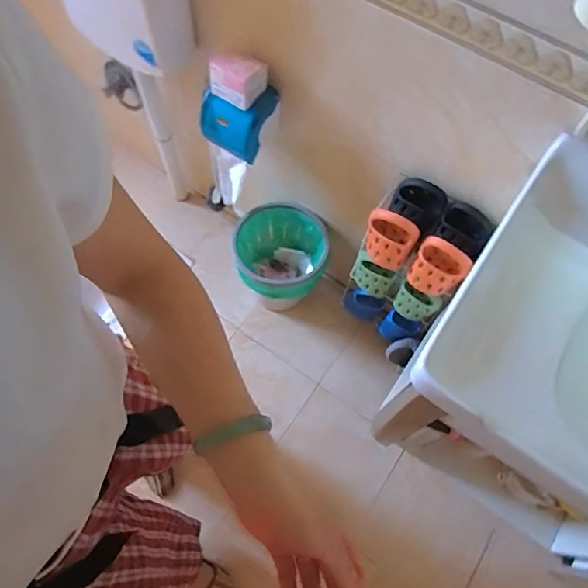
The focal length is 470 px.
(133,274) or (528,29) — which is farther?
(528,29)

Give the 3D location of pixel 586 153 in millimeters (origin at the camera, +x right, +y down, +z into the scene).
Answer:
(440, -210, 731)

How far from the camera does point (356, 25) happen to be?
0.83 meters

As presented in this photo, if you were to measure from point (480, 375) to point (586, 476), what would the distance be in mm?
248

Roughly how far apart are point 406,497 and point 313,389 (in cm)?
38.3

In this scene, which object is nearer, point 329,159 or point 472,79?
point 472,79

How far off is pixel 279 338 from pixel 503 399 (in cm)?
79.0

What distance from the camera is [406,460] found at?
127.3 cm

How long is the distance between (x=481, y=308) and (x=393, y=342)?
1.628 ft

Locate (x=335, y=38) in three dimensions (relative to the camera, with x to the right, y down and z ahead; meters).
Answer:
(0.074, -0.459, 0.866)

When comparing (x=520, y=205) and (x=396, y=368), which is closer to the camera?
(x=520, y=205)

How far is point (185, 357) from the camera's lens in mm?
375

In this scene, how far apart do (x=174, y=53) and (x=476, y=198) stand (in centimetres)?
70.2

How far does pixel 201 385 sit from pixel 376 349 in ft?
3.46

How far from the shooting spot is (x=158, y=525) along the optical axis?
904 millimetres

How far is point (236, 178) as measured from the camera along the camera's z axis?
123.3 centimetres

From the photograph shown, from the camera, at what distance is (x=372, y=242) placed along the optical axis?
101.9 centimetres

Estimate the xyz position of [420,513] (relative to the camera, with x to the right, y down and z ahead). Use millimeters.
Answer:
(352, 614, 1322)

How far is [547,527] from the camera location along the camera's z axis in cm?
92.7

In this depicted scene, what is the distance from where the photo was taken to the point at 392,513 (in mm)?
1320

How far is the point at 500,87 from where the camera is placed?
0.76 meters

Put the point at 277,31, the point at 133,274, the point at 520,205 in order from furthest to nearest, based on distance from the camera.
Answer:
the point at 277,31, the point at 520,205, the point at 133,274

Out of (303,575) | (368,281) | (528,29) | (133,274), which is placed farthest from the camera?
(368,281)
